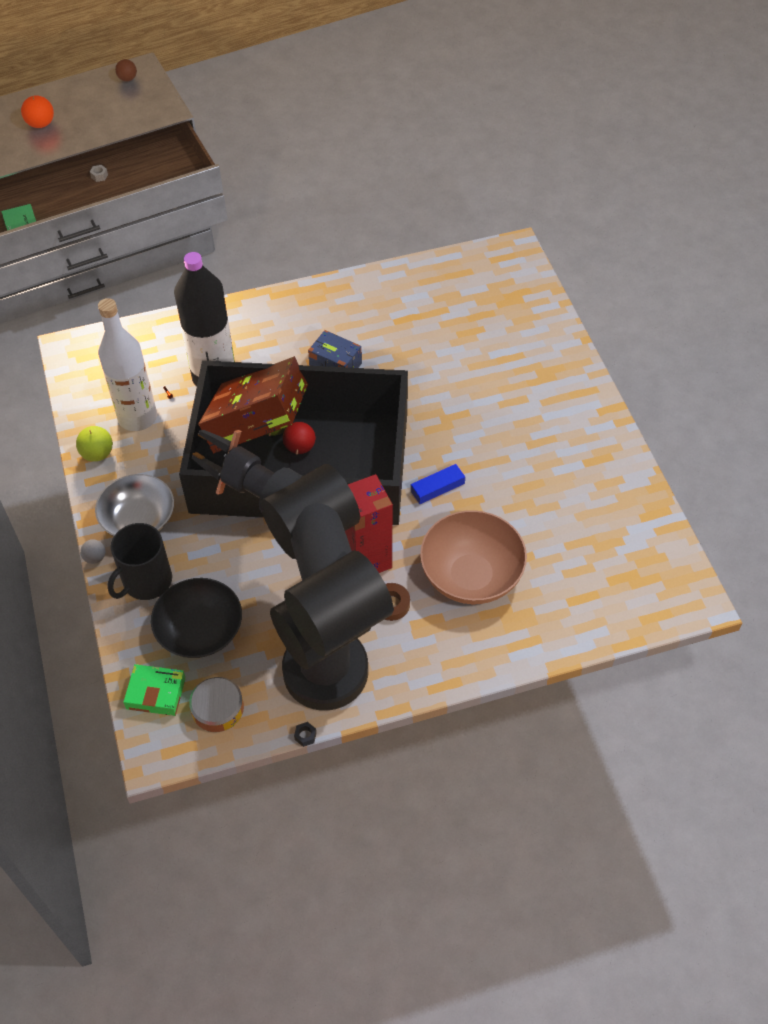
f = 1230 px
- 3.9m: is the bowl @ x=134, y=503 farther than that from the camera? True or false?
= False
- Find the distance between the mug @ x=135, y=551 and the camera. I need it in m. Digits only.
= 2.13
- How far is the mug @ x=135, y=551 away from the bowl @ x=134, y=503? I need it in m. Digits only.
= 0.13
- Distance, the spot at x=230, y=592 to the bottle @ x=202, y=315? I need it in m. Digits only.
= 0.51
